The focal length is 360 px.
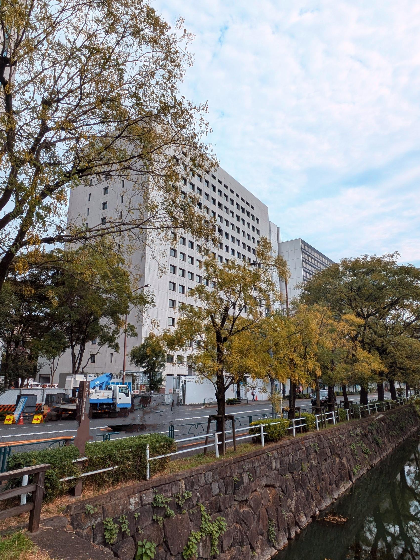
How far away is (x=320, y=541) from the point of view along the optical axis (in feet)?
35.4

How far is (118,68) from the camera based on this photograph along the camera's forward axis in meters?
7.01

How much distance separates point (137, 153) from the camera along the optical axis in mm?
9055

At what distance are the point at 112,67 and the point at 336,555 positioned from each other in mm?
13503

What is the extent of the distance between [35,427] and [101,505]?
14.7 meters

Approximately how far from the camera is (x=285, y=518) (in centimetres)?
1101

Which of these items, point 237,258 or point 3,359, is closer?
point 3,359

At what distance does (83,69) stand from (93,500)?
7.62m

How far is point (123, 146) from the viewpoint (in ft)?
28.7

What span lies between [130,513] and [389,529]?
10580mm

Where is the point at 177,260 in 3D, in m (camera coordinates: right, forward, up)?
(-4.42, 48.90, 2.66)

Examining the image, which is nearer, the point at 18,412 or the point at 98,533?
the point at 98,533

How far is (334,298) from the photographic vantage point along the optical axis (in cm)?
2675

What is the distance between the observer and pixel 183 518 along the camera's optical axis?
7368mm

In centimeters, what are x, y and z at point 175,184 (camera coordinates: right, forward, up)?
(-80, 830, 221)

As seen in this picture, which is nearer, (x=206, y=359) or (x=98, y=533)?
(x=98, y=533)

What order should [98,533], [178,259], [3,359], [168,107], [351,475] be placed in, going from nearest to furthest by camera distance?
[98,533], [168,107], [351,475], [3,359], [178,259]

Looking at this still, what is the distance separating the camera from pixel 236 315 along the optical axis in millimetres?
12870

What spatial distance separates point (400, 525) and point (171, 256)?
1531 inches

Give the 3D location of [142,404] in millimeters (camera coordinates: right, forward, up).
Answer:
(-5544, 29450, -10234)

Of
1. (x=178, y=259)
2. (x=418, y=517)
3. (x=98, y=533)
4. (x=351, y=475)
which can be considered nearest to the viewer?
(x=98, y=533)

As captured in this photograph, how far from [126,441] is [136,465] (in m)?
0.59

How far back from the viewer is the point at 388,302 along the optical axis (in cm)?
2675
